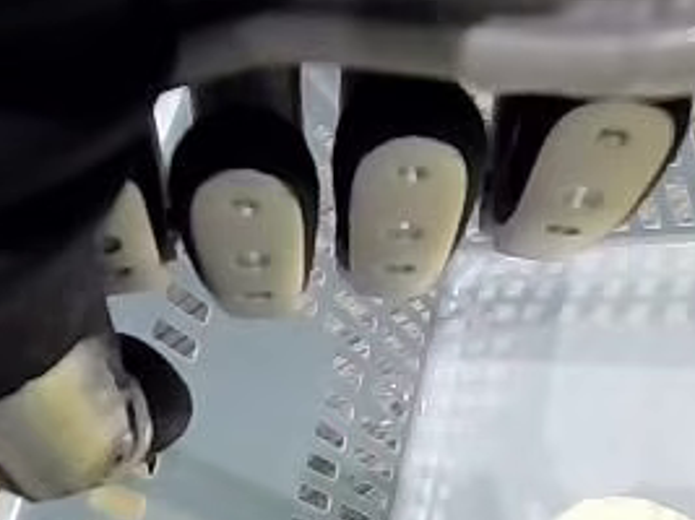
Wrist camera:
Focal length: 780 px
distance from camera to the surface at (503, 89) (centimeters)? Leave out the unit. 7.2
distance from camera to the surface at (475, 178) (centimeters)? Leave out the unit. 9.1
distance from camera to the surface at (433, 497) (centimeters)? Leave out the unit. 33.5
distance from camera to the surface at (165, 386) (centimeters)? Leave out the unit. 10.8
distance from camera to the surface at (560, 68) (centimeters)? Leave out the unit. 6.9
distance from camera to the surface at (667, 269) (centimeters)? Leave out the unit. 35.0
